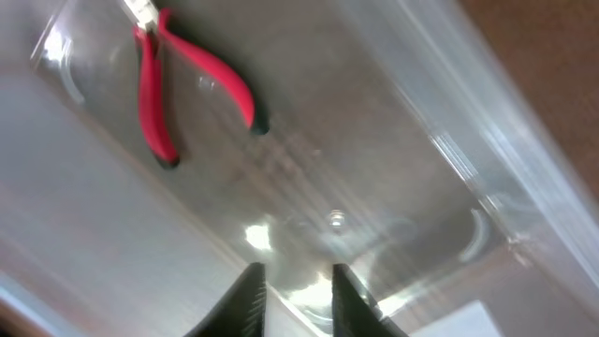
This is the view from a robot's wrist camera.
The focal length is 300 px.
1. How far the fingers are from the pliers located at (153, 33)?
around 163 millimetres
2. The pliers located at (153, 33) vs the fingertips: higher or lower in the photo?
higher
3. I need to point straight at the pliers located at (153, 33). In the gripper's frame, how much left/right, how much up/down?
85 millimetres to the left; 69 millimetres up
